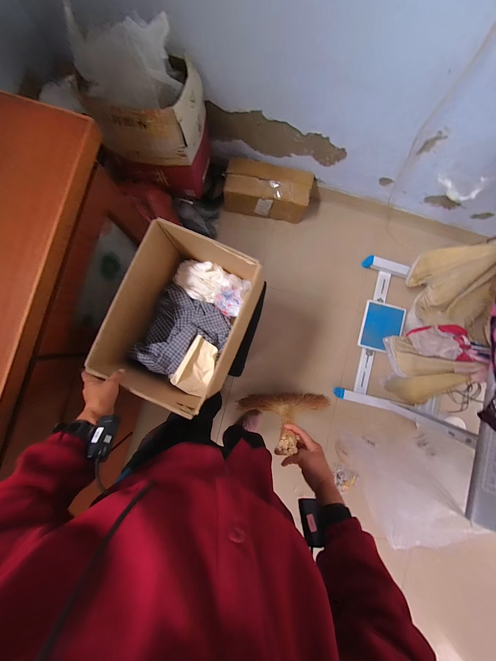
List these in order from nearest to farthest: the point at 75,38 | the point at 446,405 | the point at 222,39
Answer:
the point at 75,38
the point at 222,39
the point at 446,405

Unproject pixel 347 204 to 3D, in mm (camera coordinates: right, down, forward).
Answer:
(549, -694, 1236)

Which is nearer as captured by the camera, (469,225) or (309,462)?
(309,462)

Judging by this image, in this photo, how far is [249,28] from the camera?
0.737 m

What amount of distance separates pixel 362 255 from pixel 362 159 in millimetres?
448

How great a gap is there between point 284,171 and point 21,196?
1115 mm

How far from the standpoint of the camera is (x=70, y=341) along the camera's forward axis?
549 mm

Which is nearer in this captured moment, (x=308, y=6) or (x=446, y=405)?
(x=308, y=6)

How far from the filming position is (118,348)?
0.578 metres

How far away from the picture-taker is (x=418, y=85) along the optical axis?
2.308 feet

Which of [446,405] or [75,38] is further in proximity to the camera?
[446,405]

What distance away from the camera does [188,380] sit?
613 mm

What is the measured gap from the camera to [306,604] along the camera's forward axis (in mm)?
210

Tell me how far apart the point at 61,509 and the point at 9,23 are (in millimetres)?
1421

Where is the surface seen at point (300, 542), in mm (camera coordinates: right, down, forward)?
(68, 271, 288)

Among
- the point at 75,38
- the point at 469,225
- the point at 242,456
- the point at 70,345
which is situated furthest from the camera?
the point at 469,225

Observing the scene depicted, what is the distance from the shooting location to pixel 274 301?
1.223 metres

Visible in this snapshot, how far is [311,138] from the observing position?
96.7 centimetres

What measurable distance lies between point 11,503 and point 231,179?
4.218 feet

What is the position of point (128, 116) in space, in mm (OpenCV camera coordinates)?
(-393, -706, 741)

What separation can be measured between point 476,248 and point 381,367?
0.640m

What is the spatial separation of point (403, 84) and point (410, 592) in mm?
3115

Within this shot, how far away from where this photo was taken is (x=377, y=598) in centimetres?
31.5
